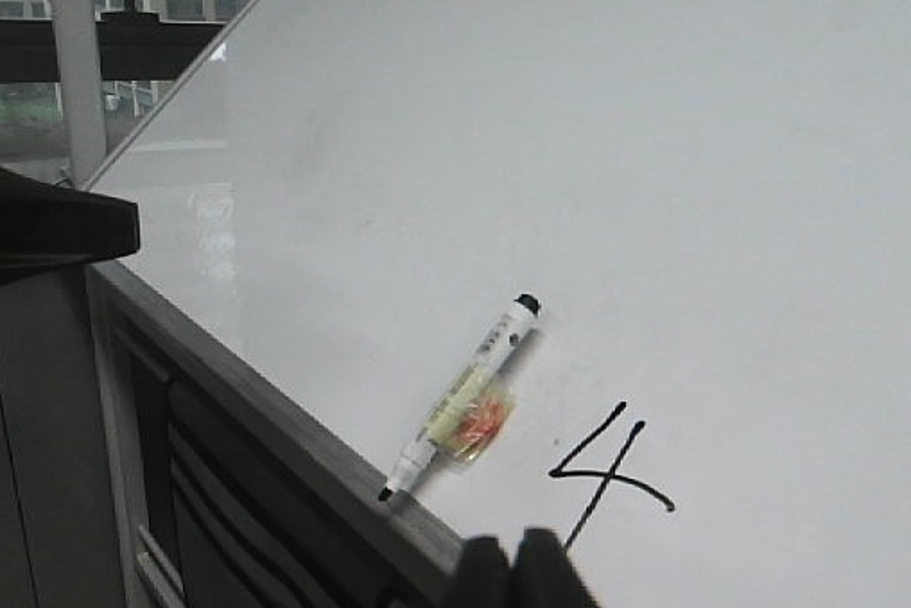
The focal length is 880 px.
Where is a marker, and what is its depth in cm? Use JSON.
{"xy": [515, 325], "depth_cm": 45.8}
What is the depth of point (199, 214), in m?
0.762
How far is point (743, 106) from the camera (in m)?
0.481
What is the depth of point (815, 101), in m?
0.454
